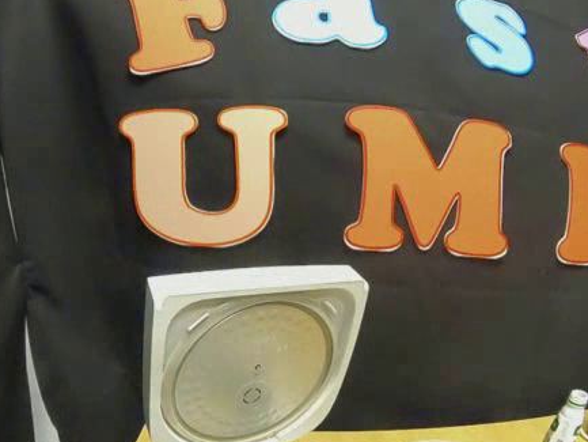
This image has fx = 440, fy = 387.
point 121,327 distance from viewpoint: 89cm.
dist point 90,282 to point 56,337: 17cm.
range point 133,117 to point 48,350: 63cm.
point 133,117 range from camera: 82cm.
point 48,350 depth from viewpoint: 83cm.
est. distance point 399,346 to point 121,327: 62cm.
